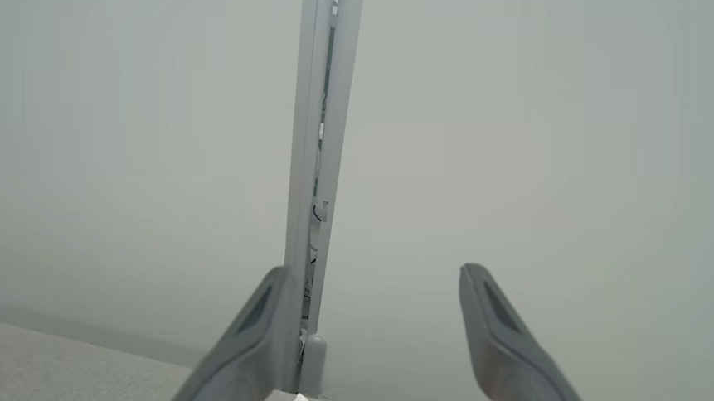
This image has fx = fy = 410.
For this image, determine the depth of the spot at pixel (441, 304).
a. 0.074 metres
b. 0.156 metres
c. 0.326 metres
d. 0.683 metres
d.
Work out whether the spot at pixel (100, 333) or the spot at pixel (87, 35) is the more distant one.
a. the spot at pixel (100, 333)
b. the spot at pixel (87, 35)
a.
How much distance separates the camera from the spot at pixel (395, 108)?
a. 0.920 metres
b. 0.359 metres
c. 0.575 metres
c.
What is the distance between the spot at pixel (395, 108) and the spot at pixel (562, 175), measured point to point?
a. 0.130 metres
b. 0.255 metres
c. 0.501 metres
b.
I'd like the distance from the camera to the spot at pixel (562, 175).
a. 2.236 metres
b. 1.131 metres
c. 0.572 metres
c.
